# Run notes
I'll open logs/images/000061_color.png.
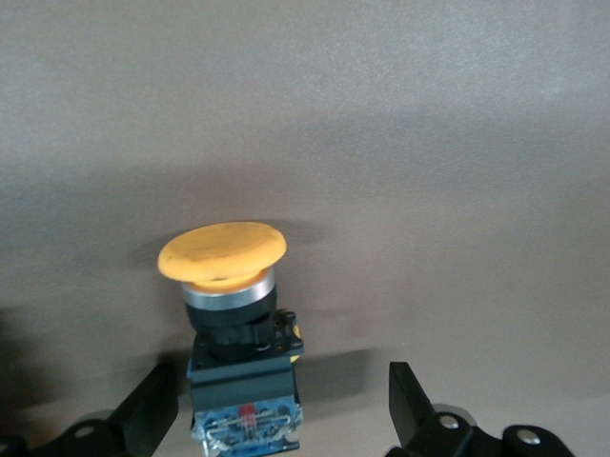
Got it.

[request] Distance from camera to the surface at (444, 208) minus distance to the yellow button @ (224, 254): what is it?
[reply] Around 3.8 centimetres
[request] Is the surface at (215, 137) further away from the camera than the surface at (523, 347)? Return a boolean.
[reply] False
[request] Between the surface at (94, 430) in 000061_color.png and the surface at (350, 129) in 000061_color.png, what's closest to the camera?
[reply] The surface at (94, 430) in 000061_color.png
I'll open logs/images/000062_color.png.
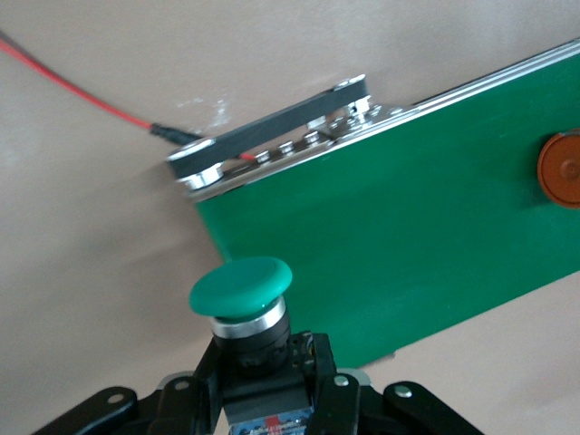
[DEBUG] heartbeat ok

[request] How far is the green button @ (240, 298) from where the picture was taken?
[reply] Around 12.7 centimetres
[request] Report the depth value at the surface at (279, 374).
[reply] Around 13.1 centimetres
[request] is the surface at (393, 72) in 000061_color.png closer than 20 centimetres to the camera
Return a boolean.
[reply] True
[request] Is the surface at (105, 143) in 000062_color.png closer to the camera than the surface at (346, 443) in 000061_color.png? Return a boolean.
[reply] False
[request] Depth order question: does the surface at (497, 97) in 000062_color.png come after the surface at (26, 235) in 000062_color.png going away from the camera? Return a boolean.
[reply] False
